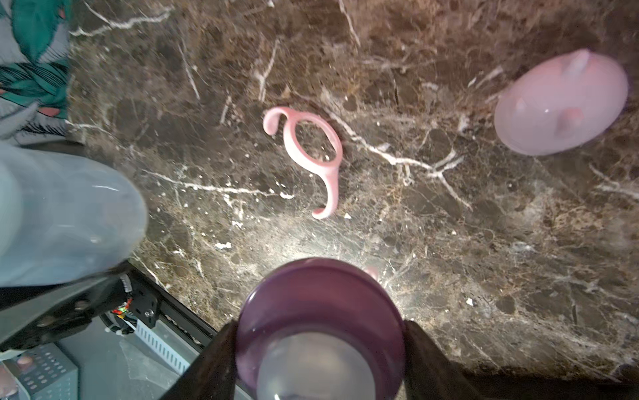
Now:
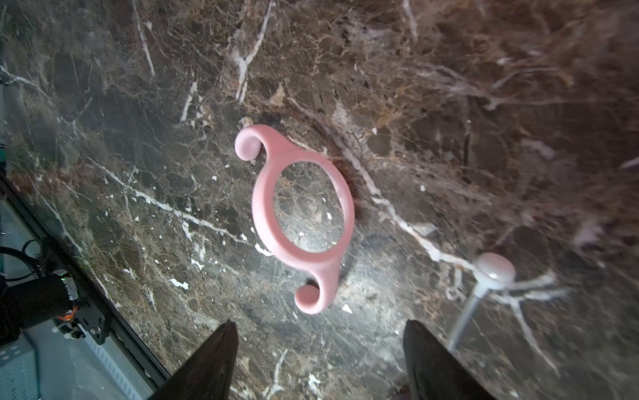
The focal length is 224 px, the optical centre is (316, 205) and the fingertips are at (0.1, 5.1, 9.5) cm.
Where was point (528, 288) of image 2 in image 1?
[444, 163]
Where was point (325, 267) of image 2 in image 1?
[329, 172]
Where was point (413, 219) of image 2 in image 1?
[376, 143]
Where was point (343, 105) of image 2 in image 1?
[326, 88]
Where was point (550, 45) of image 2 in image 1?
[422, 37]
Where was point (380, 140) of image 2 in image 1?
[350, 103]
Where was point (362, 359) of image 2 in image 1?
[363, 248]
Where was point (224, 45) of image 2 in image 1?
[248, 69]
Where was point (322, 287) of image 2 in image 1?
[329, 188]
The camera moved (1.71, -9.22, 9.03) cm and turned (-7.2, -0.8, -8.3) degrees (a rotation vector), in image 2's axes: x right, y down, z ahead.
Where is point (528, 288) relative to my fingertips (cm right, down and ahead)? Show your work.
Same point in image 1: (444, 163)
Lens distortion: small
Corrected for the turn = (444, 163) rotated by (7.2, 0.8, 8.3) degrees = (459, 153)
Disparity in y = 153 - 288 = -135 px
Pixels from centre = 153 - 205 = -52 px
Depth = (focal length * move down - pixels from centre * move ahead) / disparity = (224 * (-9.22) - (-52) * 9.03) / (-135) = (-2065.28 - (-469.56)) / (-135) = -1595.72 / (-135) = 11.8 cm
Right of the camera ≈ 11.2 cm
Down from the camera ≈ 4.1 cm
Offset = (right, down, depth) - fingertips = (11.2, 4.1, 11.8) - (0.1, 5.1, 9.5) = (11.1, -1.0, 2.3) cm
Would closing now pinch that exact spot? no
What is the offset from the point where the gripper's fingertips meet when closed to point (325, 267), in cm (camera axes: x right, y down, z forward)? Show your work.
Same point in image 1: (329, 172)
Lens distortion: small
Corrected for the turn = (329, 172) rotated by (7.2, 0.8, 8.3) degrees = (339, 145)
Disparity in y = 145 - 267 = -122 px
Pixels from centre = 145 - 205 = -60 px
Depth = (focal length * move down - pixels from centre * move ahead) / disparity = (224 * (-9.22) - (-60) * 9.03) / (-122) = (-2065.28 - (-541.8)) / (-122) = -1523.48 / (-122) = 12.5 cm
Right of the camera ≈ 0.5 cm
Down from the camera ≈ 3.2 cm
Offset = (right, down, depth) - fingertips = (0.5, 3.2, 12.5) - (0.1, 5.1, 9.5) = (0.4, -1.9, 3.0) cm
Would closing now pinch that exact spot? no
